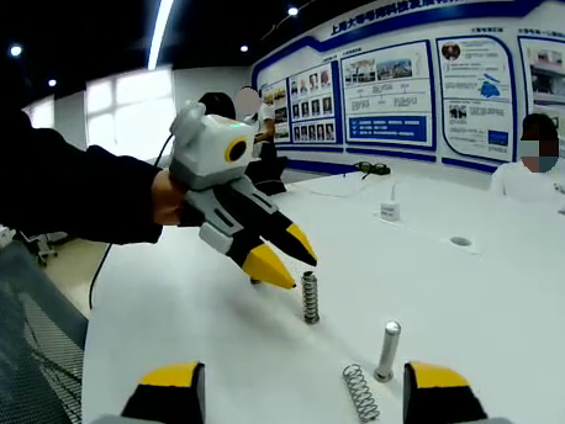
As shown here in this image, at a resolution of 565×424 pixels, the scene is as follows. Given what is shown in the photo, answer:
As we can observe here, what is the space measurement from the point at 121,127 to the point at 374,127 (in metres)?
3.900

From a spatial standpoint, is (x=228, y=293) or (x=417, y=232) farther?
(x=417, y=232)

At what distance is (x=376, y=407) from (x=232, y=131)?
0.256 metres

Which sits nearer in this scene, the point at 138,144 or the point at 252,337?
the point at 252,337

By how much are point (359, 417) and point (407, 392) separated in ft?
0.340

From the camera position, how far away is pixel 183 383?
2.85 inches

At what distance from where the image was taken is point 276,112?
422.9 centimetres

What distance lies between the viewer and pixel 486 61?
4.223 feet

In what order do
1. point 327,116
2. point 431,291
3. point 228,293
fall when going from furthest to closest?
1. point 327,116
2. point 228,293
3. point 431,291

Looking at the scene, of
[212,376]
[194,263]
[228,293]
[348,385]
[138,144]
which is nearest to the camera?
[348,385]

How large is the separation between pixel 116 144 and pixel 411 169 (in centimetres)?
435.5

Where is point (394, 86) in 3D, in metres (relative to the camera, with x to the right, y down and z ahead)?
(1.046, -1.263, 2.177)

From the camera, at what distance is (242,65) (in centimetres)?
466.5

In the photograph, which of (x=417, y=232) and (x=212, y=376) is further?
(x=417, y=232)

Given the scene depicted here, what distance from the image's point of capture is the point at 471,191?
2.437 ft

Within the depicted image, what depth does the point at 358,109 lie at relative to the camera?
2.682 m

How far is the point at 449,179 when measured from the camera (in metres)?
1.940

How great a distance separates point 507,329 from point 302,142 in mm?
3805

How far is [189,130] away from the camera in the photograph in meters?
0.217

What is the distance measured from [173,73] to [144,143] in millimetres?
1385

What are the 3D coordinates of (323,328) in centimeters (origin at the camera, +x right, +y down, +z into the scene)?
(4.1, 11.7, 24.2)

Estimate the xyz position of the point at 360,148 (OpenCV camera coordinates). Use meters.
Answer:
(0.875, -0.743, 2.826)

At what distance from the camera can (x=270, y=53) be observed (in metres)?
3.955
